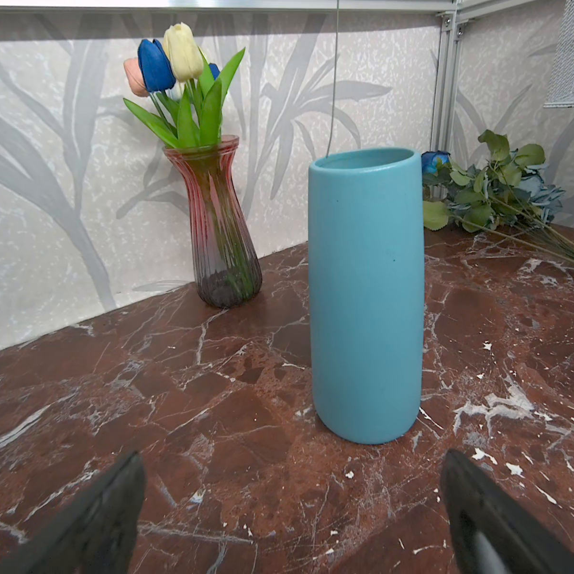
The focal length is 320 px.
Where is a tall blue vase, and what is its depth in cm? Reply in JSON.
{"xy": [365, 184], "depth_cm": 18.9}
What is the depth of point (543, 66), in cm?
61.6
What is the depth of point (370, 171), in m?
0.18
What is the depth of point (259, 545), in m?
0.23
